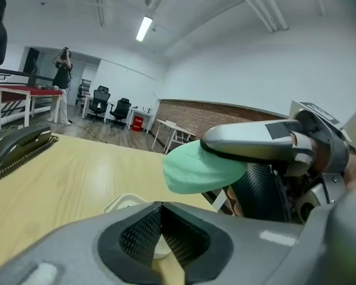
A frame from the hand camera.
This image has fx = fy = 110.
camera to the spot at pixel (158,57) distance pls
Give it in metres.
3.793
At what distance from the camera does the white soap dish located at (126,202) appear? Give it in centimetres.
16.8
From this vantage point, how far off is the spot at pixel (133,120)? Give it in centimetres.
394.5
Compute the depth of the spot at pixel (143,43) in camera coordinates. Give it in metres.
3.187
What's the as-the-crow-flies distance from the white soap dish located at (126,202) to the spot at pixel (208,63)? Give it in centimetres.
283.2
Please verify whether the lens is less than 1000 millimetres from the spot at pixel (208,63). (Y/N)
N
